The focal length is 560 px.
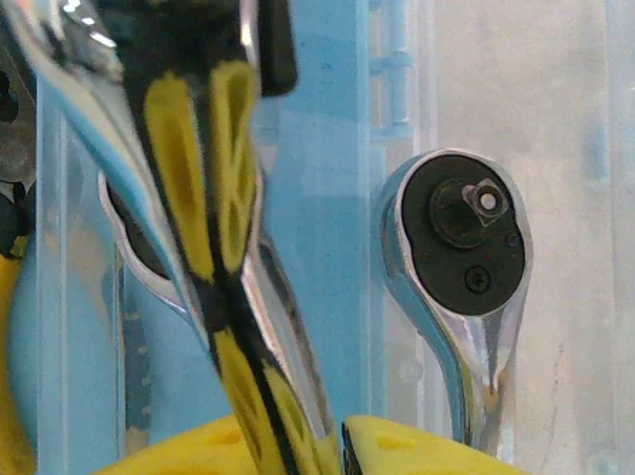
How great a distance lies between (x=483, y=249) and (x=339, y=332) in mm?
95

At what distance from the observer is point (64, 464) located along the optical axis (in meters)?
0.18

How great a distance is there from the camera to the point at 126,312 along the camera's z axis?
0.18 m

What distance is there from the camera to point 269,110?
18.7cm

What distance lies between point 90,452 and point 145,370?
3.3 centimetres

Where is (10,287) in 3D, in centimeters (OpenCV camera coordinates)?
(-9.9, 1.6, 17.7)

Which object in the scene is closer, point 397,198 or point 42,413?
point 397,198

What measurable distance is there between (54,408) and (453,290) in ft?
0.48

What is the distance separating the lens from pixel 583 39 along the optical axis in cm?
19.2

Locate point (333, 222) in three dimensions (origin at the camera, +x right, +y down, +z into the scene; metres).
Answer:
(0.005, -0.005, 0.188)

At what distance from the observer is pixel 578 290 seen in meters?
0.19

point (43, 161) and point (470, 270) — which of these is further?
point (43, 161)

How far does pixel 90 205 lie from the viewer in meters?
0.18

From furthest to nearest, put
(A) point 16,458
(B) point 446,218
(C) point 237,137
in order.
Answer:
(A) point 16,458
(B) point 446,218
(C) point 237,137

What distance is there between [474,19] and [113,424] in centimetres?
18.3

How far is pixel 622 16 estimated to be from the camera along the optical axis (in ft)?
0.63

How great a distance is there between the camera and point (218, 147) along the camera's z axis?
0.05m

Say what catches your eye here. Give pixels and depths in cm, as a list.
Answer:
- ratchet [464,242]: 9.7 cm
